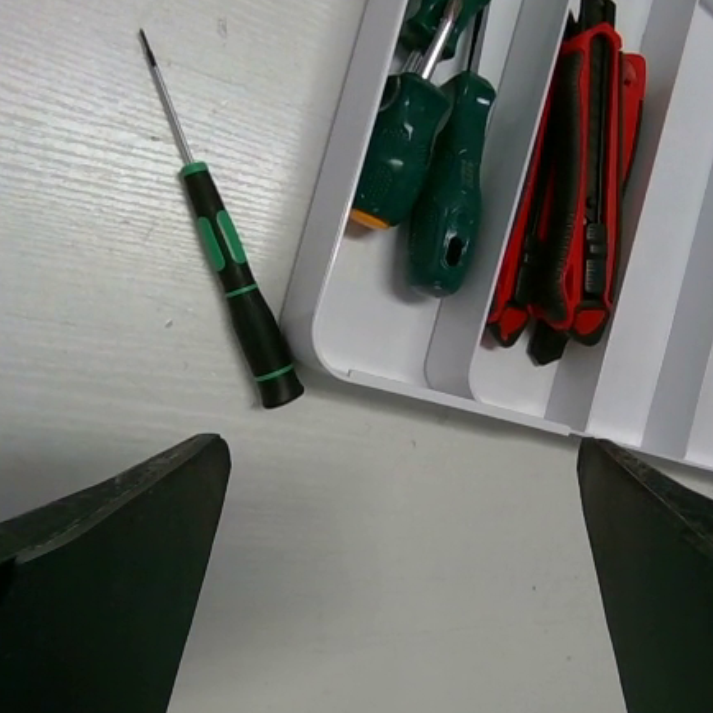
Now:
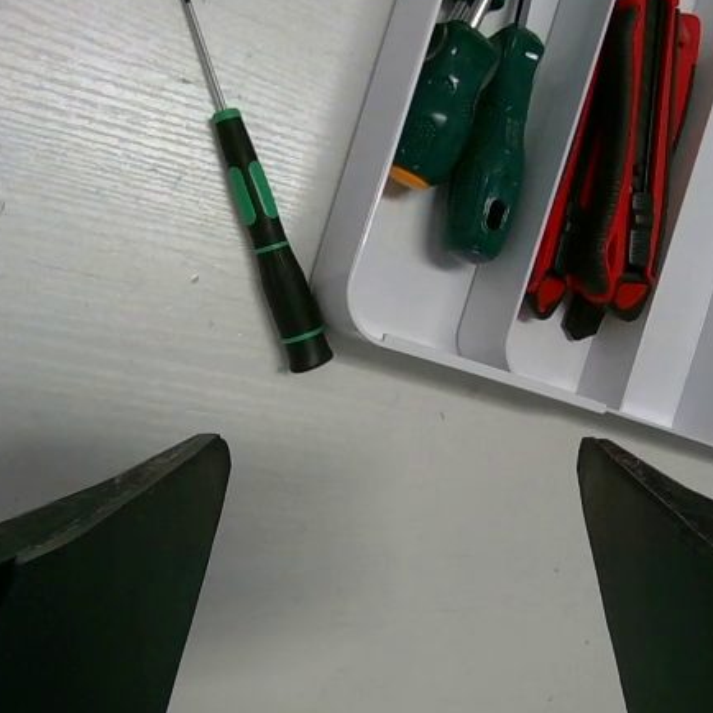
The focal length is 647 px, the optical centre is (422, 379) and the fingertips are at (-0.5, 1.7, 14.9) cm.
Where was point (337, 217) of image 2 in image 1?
[303, 259]
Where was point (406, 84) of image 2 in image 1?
[363, 132]
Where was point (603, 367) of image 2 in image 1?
[568, 390]
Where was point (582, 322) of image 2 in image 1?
[547, 348]
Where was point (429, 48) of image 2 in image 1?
[383, 99]
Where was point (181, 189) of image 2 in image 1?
[153, 239]
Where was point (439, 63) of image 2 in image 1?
[393, 113]
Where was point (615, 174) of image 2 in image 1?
[569, 208]
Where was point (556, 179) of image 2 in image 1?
[511, 215]
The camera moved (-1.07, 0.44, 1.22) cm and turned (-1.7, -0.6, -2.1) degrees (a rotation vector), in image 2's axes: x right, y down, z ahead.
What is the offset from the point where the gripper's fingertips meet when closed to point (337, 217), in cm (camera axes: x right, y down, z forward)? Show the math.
In image 1: (303, 259)
Lens distortion: small
With the camera's turn undone = (303, 259) rotated by (1.7, 0.6, 2.1) degrees = (314, 235)
Parallax in x = 314 − 337 = -23 px
Pixels from centre = 314 − 422 = -108 px
Depth = (focal length × move right − pixels from centre × move ahead) / parallax = (647 × (-1.07) − (-108) × 1.22) / (-23) = (-692.29 − (-131.76)) / (-23) = -560.53 / (-23) = 24.4 cm
Right of the camera = (x − centre x) × depth / focal length = (337 − 422) × 24.4 / 647 = -3.2 cm
Down from the camera = (y − centre y) × depth / focal length = (217 − 379) × 24.4 / 647 = -6.1 cm
Offset = (right, down, depth) − fingertips = (-3.2, -6.1, 24.4) − (-0.5, 1.7, 14.9) = (-2.7, -7.8, 9.5) cm
Between the fingers? no
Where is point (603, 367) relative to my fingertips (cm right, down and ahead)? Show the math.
In image 1: (568, 390)
Lens distortion: small
With the camera's turn undone = (568, 390) rotated by (1.7, 0.6, 2.1) degrees = (575, 376)
Parallax in x = 575 − 603 = -28 px
Pixels from centre = 575 − 422 = 153 px
Depth = (focal length × move right − pixels from centre × move ahead) / parallax = (647 × (-1.07) − 153 × 1.22) / (-28) = (-692.29 − 186.66) / (-28) = -878.95 / (-28) = 31.4 cm
Right of the camera = (x − centre x) × depth / focal length = (603 − 422) × 31.4 / 647 = 8.8 cm
Down from the camera = (y − centre y) × depth / focal length = (367 − 379) × 31.4 / 647 = -0.6 cm
Offset = (right, down, depth) − fingertips = (8.8, -0.6, 31.4) − (-0.5, 1.7, 14.9) = (9.3, -2.3, 16.5) cm
Between the fingers? no
